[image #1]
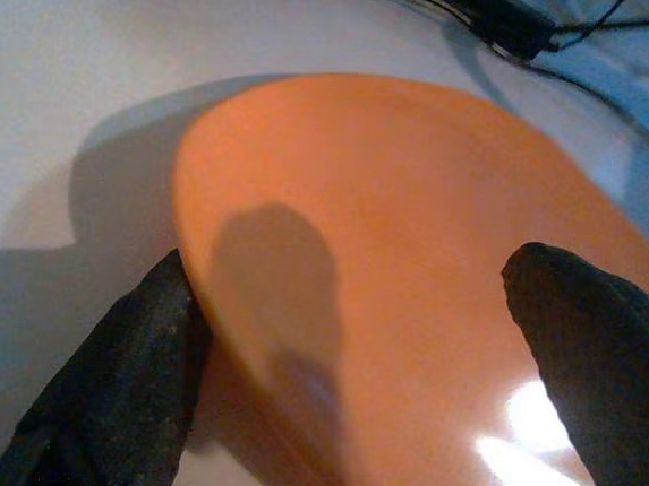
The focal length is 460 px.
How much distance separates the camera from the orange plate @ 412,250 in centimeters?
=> 14.0 centimetres
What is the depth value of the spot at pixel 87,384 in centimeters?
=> 6.1 centimetres
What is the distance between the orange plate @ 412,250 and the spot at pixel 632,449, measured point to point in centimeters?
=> 8.1 centimetres
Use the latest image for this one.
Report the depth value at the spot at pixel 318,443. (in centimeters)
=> 8.1 centimetres
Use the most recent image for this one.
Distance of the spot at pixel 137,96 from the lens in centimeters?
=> 15.3 centimetres
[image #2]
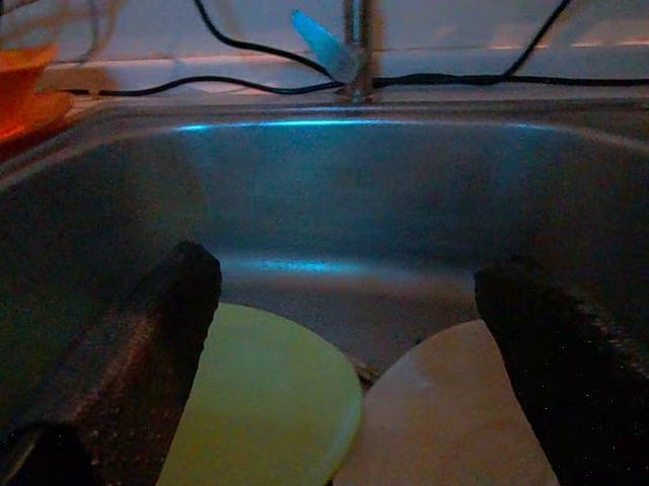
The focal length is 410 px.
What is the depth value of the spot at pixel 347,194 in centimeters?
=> 39.7 centimetres
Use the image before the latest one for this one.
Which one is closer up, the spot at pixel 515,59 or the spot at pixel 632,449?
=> The spot at pixel 632,449
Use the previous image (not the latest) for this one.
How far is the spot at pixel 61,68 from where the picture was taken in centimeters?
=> 14.5 centimetres
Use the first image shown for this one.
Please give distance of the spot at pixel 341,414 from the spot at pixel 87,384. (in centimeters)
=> 4.7 centimetres
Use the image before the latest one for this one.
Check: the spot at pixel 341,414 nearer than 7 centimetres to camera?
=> No
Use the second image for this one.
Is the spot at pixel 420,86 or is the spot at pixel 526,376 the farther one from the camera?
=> The spot at pixel 420,86
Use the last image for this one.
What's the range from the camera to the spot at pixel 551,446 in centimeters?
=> 7.5 centimetres
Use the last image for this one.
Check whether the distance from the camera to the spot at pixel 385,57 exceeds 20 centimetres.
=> Yes
